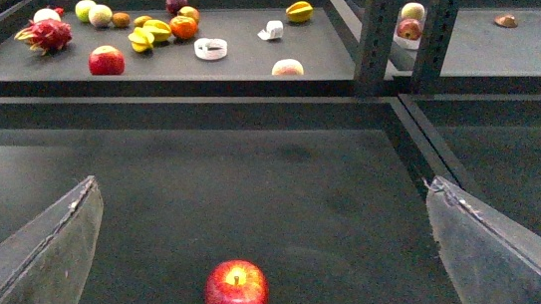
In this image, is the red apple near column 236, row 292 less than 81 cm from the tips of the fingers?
Yes.
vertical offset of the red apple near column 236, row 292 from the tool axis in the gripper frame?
Down 35.8 cm.
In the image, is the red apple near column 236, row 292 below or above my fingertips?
Below.
